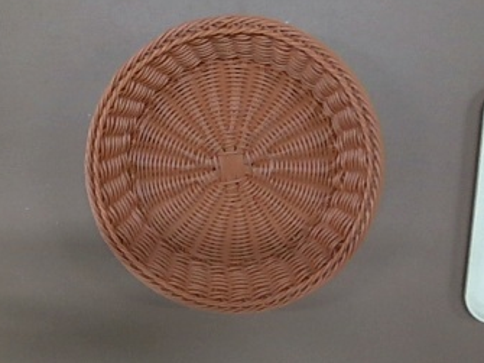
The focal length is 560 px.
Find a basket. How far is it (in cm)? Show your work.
Pixel: (236, 141)
Edge pixels: (87, 164), (382, 164)
Apparent size = 382 - 87 = 295 px
Actual size ~ 28.7 cm
Distance from the camera = focal length * actual size / apparent size = 560 * 28.7 / 295 = 54.5 cm
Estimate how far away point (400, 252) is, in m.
0.62
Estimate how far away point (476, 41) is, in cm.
57.8
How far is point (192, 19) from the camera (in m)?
0.58
